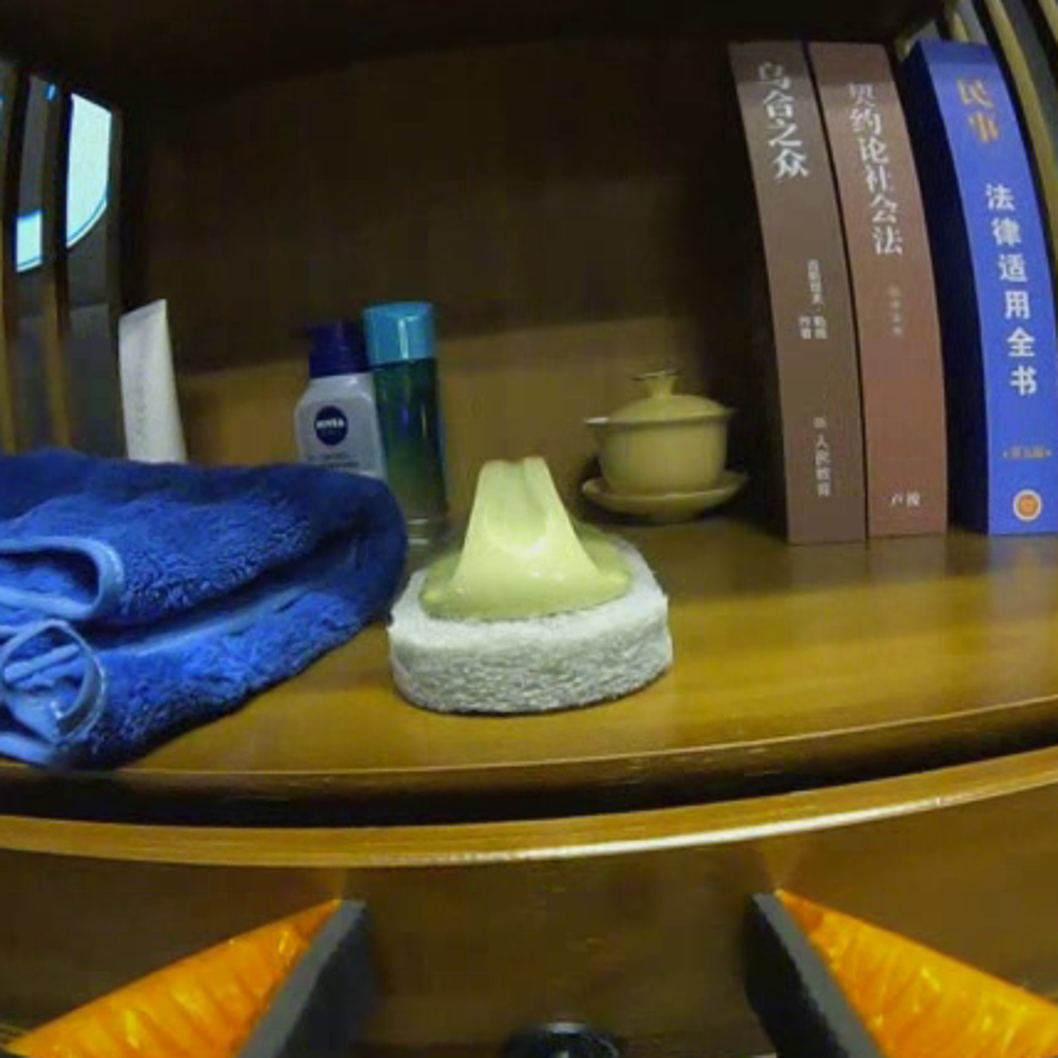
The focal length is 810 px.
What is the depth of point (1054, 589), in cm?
23.6
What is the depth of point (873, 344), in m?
0.313
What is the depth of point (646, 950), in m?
0.123
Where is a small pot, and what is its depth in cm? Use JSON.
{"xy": [661, 436], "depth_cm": 38.9}
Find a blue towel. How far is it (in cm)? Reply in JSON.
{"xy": [102, 589], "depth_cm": 17.9}
